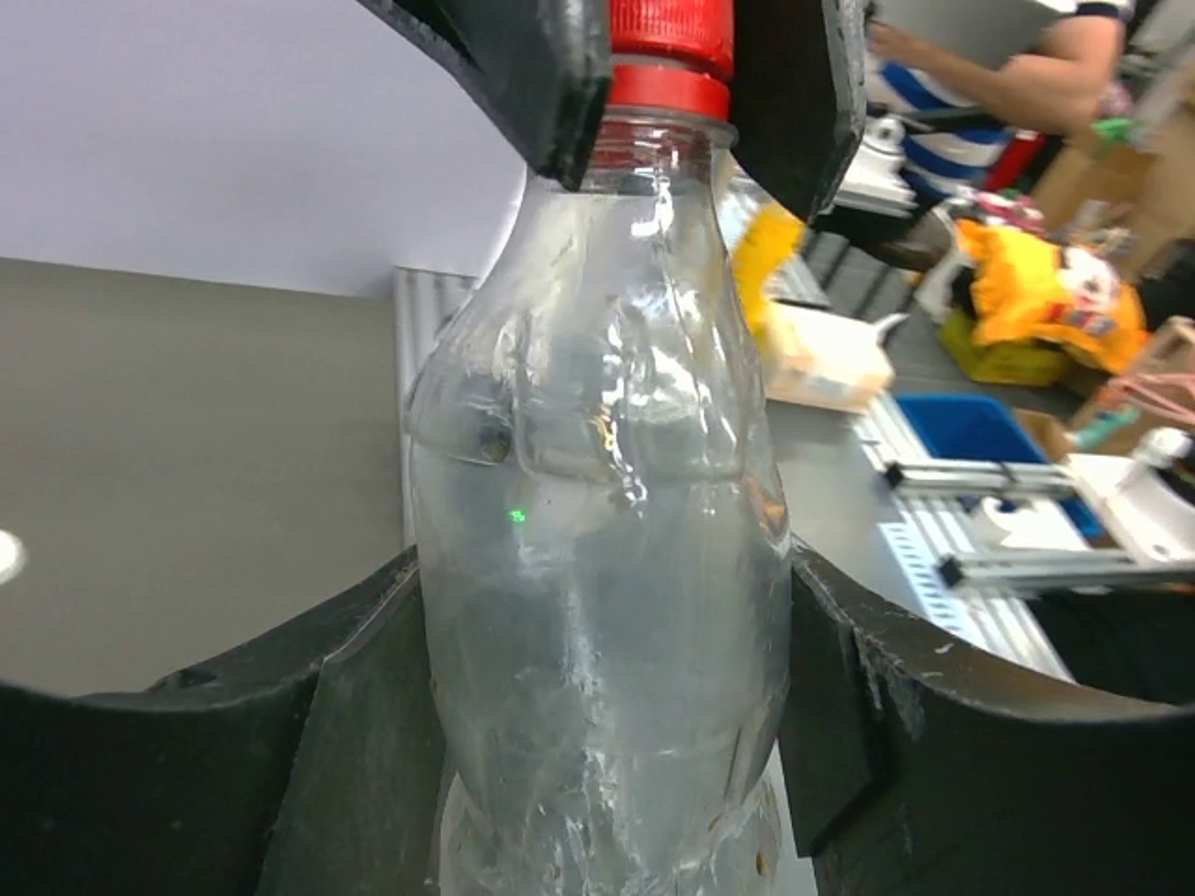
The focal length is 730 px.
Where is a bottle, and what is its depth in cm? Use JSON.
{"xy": [604, 518], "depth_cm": 9.2}
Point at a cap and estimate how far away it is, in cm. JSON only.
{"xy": [686, 36], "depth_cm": 9.0}
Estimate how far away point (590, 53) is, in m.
0.071
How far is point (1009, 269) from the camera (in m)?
2.391
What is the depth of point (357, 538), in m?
0.557
